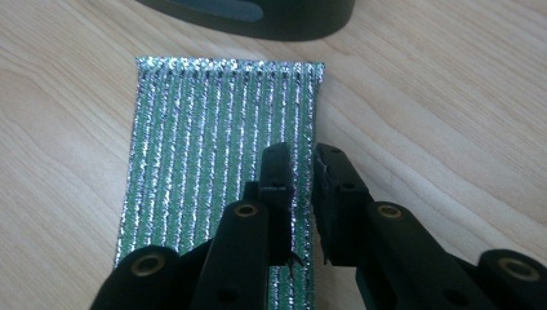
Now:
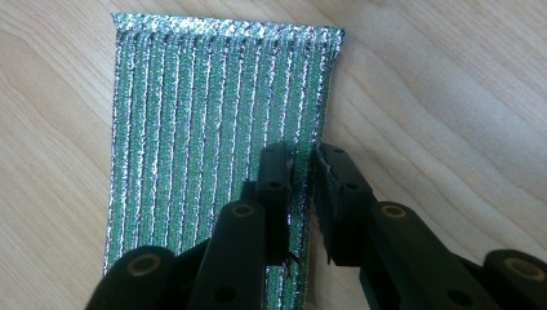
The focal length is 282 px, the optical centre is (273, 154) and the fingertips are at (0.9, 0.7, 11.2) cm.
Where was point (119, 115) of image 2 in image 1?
[138, 134]
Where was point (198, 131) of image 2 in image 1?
[209, 143]
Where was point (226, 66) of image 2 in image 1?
[233, 91]
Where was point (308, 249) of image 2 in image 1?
[310, 251]
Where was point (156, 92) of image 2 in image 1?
[173, 114]
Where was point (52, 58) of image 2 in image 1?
[58, 94]
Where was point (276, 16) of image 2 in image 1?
[268, 59]
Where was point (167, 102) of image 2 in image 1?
[182, 121]
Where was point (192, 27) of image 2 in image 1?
[204, 65]
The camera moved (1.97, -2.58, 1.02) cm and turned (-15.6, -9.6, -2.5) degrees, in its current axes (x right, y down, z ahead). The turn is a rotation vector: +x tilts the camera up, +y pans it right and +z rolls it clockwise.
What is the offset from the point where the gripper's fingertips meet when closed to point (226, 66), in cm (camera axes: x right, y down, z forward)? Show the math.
Same point in image 1: (233, 91)
Lens distortion: small
With the camera's turn undone = (233, 91) rotated by (15.6, 9.6, 2.5) degrees = (284, 3)
Disparity in y = 3 - 66 = -63 px
Pixels from centre = 3 - 154 = -151 px
Depth = (focal length · move down - pixels from centre · move ahead) / disparity = (282 · (-2.58) - (-151) · 1.02) / (-63) = (-727.56 - (-154.02)) / (-63) = -573.54 / (-63) = 9.1 cm
Right of the camera = (x - centre x) · depth / focal length = (226 - 273) · 9.1 / 282 = -1.5 cm
Down from the camera = (y - centre y) · depth / focal length = (66 - 154) · 9.1 / 282 = -2.8 cm
Offset = (right, down, depth) - fingertips = (-1.5, -2.8, 9.1) - (0.9, 0.7, 11.2) = (-2.4, -3.5, -2.1) cm
Is that point where the fingertips would close? no
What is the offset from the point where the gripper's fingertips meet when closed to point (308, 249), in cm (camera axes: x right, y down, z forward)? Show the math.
Same point in image 1: (310, 251)
Lens distortion: small
With the camera's turn undone = (310, 251) rotated by (15.6, 9.6, 2.5) degrees = (354, 175)
Disparity in y = 175 - 249 = -74 px
Pixels from centre = 175 - 154 = 21 px
Depth = (focal length · move down - pixels from centre · move ahead) / disparity = (282 · (-2.58) - 21 · 1.02) / (-74) = (-727.56 - 21.42) / (-74) = -748.98 / (-74) = 10.1 cm
Right of the camera = (x - centre x) · depth / focal length = (308 - 273) · 10.1 / 282 = 1.3 cm
Down from the camera = (y - centre y) · depth / focal length = (249 - 154) · 10.1 / 282 = 3.4 cm
Offset = (right, down, depth) - fingertips = (1.3, 3.4, 10.1) - (0.9, 0.7, 11.2) = (0.4, 2.7, -1.1) cm
Is that point where the fingertips would close? no
